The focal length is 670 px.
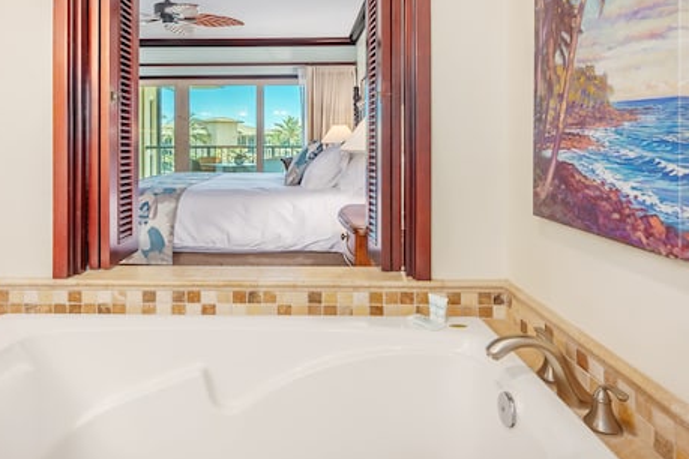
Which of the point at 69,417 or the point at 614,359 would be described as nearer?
the point at 614,359

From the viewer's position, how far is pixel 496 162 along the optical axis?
2101 millimetres

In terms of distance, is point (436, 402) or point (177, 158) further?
point (177, 158)

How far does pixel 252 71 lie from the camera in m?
8.42

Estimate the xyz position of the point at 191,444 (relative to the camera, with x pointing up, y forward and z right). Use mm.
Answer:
(-583, 1793, -414)

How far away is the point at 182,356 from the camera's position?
6.08ft

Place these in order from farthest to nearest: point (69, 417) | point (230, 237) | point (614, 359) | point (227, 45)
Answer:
point (227, 45), point (230, 237), point (69, 417), point (614, 359)

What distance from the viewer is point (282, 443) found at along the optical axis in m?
1.82

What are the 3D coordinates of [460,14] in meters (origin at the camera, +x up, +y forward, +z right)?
(0.65, 2.07, 0.35)

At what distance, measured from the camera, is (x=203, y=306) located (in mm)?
2052

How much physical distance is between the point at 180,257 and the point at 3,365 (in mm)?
2909

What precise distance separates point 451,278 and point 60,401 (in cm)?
119

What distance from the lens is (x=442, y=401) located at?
5.85 ft

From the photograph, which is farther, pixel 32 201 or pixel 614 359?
pixel 32 201

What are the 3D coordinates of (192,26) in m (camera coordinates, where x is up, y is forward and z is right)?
(1.89, 6.16, -1.41)

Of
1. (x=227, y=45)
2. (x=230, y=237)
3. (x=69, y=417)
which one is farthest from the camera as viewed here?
(x=227, y=45)

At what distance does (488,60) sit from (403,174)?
1.40 feet

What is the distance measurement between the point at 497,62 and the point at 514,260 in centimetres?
60

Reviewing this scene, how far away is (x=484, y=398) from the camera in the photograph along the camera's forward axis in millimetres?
1658

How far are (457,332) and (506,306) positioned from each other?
29cm

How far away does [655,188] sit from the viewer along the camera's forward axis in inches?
46.0

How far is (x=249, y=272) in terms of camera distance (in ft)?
7.27

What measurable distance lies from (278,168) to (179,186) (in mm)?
3908
